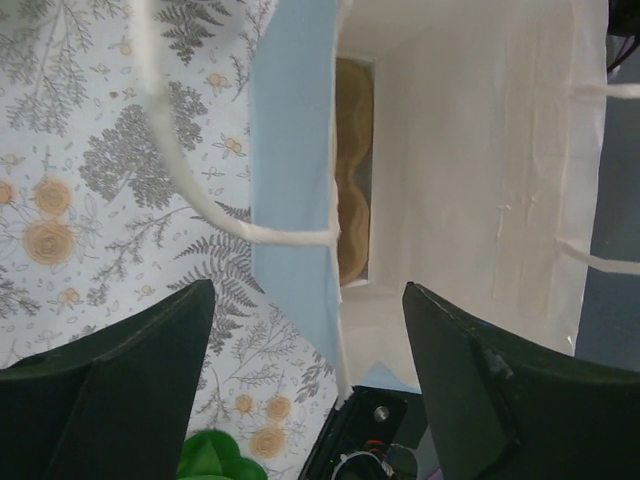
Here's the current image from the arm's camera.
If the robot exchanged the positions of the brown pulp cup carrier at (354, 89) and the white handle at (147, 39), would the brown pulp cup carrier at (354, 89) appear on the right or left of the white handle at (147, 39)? left
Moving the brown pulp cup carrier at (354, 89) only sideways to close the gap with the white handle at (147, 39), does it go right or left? left
